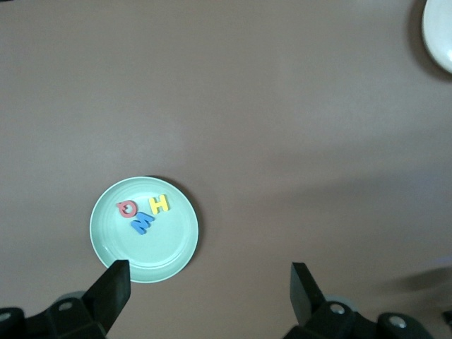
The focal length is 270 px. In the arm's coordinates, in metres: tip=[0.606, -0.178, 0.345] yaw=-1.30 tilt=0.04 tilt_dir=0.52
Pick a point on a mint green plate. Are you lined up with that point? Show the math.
Mint green plate: pixel (157, 253)
Going straight down, the gripper lands at: (224, 195)
Offset right in the image: about -0.130 m
Offset up in the image: about -0.110 m
Image right, in the arm's axes = (cos(yaw), sin(yaw)) = (cos(-1.30), sin(-1.30)) = (0.267, -0.964)
Image up, in the arm's axes = (-sin(yaw), cos(yaw)) = (0.964, 0.267)
Move = offset right * image right + offset up * image up = -0.130 * (0.267, -0.964) + (-0.110) * (0.964, 0.267) = (-0.141, 0.096) m
New position = tip + move = (0.606, -0.178) + (-0.141, 0.096) = (0.465, -0.082) m
Length of the move = sqrt((-0.141)^2 + 0.096^2) = 0.171 m
Lined up (within 0.02 m)? 0.171 >= 0.02, so no
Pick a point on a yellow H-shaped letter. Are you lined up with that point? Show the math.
Yellow H-shaped letter: pixel (162, 204)
Going straight down, the gripper lands at: (224, 195)
Offset right in the image: about -0.116 m
Offset up in the image: about -0.014 m
Image right, in the arm's axes = (cos(yaw), sin(yaw)) = (cos(-1.30), sin(-1.30)) = (0.267, -0.964)
Image up, in the arm's axes = (-sin(yaw), cos(yaw)) = (0.964, 0.267)
Move = offset right * image right + offset up * image up = -0.116 * (0.267, -0.964) + (-0.014) * (0.964, 0.267) = (-0.044, 0.108) m
New position = tip + move = (0.606, -0.178) + (-0.044, 0.108) = (0.562, -0.070) m
Length of the move = sqrt((-0.044)^2 + 0.108^2) = 0.117 m
Lined up (within 0.02 m)? 0.117 >= 0.02, so no
